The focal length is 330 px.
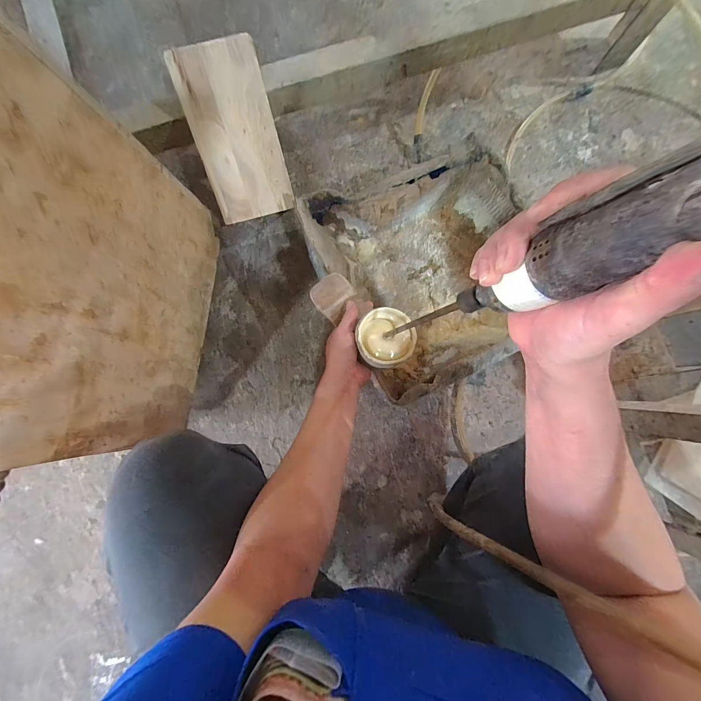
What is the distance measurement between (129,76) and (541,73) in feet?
2.940

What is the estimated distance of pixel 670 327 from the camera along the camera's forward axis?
63.3 centimetres

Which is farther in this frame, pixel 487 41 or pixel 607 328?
pixel 487 41

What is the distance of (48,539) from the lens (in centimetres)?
60.8

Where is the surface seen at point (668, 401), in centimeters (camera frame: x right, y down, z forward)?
(46.0, 7.4, 47.7)

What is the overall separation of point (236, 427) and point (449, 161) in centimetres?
62.4

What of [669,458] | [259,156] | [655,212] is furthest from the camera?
[259,156]

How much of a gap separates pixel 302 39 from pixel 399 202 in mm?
454

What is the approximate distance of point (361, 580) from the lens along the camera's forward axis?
0.608 m

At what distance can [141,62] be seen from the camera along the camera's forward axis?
2.360 feet

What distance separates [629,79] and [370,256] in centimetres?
66.9

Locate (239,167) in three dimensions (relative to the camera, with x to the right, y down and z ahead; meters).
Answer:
(-0.182, -0.301, 0.542)

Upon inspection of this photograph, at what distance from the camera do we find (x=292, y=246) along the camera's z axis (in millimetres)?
683

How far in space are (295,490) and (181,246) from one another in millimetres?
408

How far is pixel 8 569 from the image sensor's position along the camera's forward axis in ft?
1.980

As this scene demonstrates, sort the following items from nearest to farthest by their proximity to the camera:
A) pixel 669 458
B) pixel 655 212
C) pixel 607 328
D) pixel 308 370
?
pixel 655 212, pixel 607 328, pixel 669 458, pixel 308 370

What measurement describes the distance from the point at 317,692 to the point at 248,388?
0.526 meters

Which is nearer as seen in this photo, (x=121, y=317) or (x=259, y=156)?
(x=121, y=317)

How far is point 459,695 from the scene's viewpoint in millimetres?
190

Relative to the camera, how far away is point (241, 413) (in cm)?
64.5

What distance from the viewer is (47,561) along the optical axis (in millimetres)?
604

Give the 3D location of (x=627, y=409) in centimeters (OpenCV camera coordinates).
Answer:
(41.4, 8.9, 49.2)
